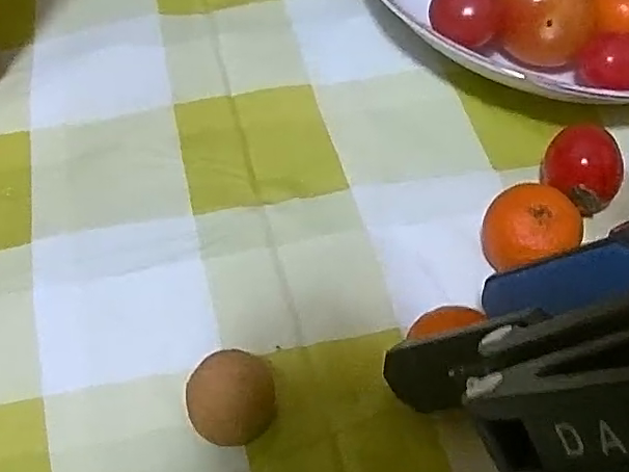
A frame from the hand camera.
1. After spinning the image a full circle, would the red tomato at (580, 162) lie right or left of centre?
right
2. To crop the small brown fruit at (228, 392) out of this picture while leaving the red tomato at (580, 162) in, which edge, right or left, should the crop come from?
left
